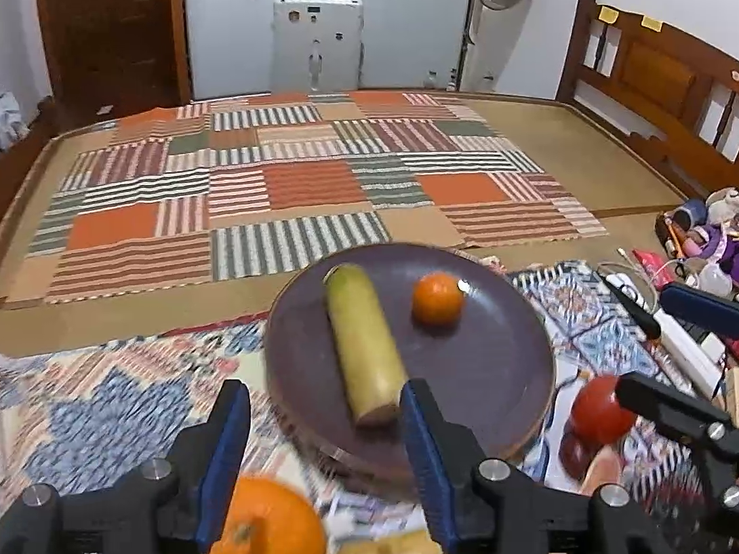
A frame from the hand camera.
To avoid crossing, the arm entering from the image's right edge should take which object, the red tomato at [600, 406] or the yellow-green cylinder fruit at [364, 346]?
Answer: the red tomato
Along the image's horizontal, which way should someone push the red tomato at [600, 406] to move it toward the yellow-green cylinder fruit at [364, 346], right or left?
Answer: left
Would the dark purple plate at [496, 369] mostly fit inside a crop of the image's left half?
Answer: no
